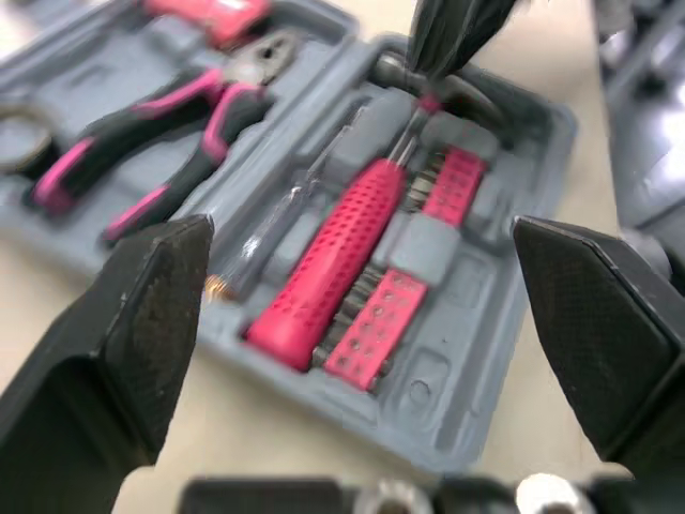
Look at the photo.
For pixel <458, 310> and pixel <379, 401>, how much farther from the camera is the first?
Something like 2.2 centimeters.

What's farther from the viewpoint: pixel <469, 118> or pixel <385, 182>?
pixel <469, 118>

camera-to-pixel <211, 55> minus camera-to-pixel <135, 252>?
16.0 centimeters behind.

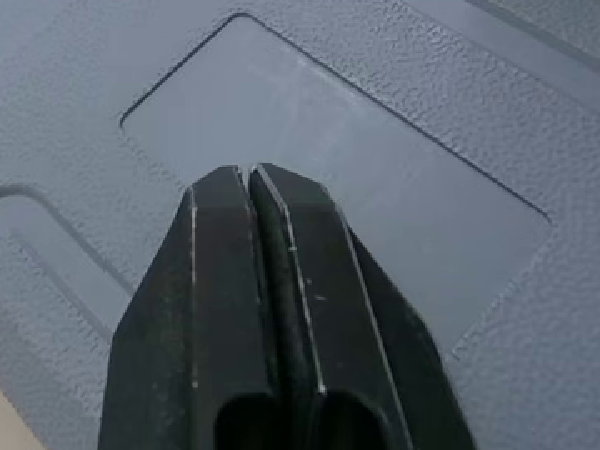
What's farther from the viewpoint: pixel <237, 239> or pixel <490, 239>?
pixel <490, 239>

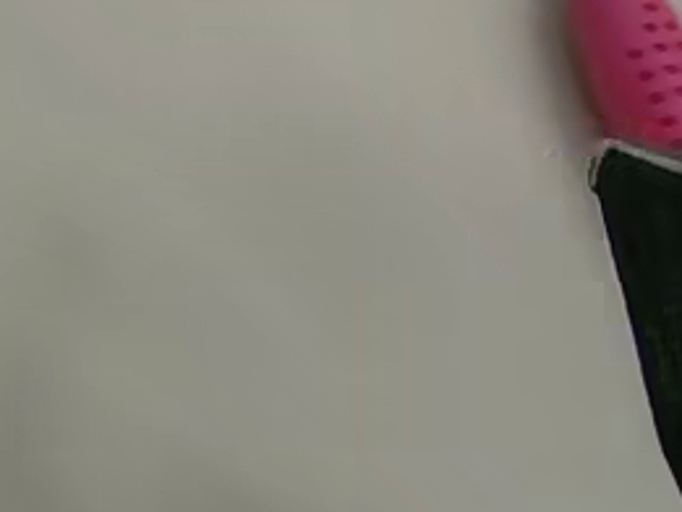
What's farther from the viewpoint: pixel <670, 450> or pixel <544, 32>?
pixel <544, 32>

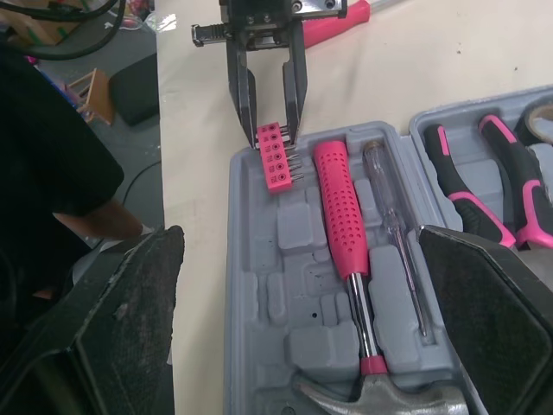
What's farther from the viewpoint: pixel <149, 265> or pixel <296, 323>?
pixel <296, 323>

